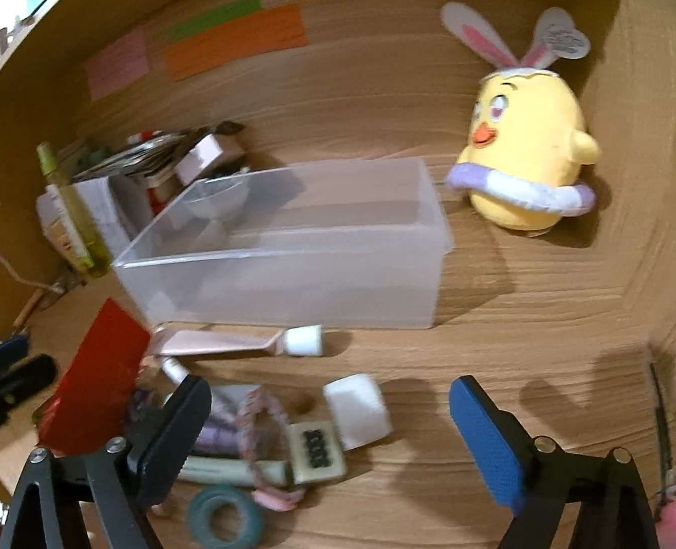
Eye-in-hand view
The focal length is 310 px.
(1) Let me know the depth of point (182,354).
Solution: Depth: 20.6 centimetres.
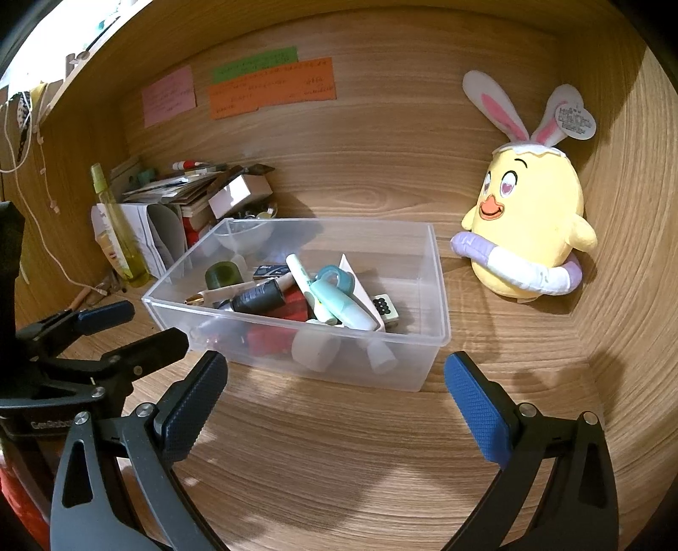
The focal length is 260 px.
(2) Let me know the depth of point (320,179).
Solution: Depth: 37.3 centimetres.
